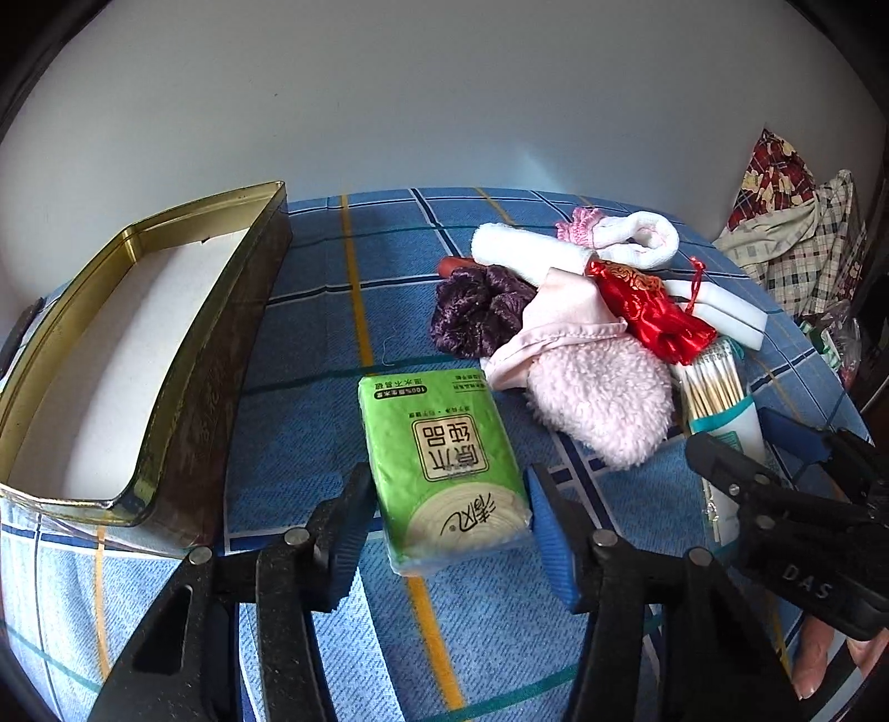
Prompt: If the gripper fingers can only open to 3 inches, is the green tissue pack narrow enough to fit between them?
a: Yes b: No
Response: a

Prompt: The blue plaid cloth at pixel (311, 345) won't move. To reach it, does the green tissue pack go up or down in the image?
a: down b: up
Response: b

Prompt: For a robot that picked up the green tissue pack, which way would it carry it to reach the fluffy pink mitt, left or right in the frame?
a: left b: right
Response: b

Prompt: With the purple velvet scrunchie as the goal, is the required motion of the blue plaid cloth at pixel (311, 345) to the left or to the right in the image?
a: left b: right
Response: b

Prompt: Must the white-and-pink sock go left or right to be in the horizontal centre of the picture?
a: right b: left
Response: b

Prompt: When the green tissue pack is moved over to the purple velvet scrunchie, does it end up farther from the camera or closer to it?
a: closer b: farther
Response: b

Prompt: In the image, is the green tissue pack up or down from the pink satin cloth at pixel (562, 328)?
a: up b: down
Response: b

